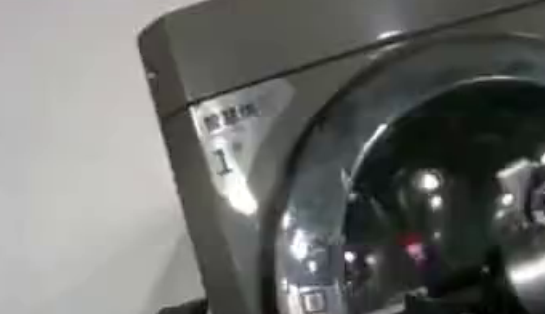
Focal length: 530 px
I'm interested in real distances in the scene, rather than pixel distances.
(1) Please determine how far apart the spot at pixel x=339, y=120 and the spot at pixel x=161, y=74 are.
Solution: My estimate is 24.9cm.
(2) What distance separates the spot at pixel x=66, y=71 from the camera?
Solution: Its depth is about 169.4cm.
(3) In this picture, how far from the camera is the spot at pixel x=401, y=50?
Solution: It's roughly 67.4cm from the lens.
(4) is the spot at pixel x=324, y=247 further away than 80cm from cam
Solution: No
